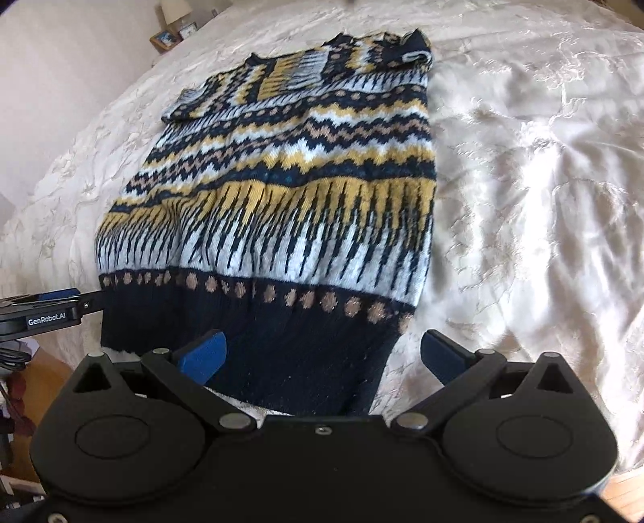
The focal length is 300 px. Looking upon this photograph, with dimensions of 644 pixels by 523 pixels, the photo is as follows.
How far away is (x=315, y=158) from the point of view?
251 millimetres

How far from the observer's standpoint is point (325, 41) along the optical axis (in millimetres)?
431

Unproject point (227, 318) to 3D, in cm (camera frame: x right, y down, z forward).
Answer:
(-7.0, 4.0, 20.9)

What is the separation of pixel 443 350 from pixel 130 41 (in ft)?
7.09

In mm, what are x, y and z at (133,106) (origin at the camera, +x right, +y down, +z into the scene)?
(-485, -398, 574)

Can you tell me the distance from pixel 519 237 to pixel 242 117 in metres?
0.32

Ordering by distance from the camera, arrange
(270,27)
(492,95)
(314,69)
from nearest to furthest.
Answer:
(492,95)
(314,69)
(270,27)

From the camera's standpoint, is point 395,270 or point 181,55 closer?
point 395,270

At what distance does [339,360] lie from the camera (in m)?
0.18

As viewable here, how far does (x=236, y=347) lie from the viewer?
7.91 inches

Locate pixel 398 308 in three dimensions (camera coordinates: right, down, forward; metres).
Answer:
(0.045, 0.028, 0.177)

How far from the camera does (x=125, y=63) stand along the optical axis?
3.960ft

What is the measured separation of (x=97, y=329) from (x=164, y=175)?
0.642 feet

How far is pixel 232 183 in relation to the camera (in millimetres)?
244

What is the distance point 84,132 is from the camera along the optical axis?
594 millimetres

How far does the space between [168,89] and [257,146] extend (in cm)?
49.3

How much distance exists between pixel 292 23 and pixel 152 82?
1.428 ft

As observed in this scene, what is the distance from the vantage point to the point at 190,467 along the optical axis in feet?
0.13

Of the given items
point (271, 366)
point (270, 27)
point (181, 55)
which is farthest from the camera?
point (181, 55)

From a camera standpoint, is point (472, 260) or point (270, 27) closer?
point (472, 260)

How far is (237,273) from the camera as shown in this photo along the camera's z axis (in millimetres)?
213

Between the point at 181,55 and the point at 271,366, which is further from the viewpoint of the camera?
the point at 181,55

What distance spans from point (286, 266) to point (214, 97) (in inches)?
13.37
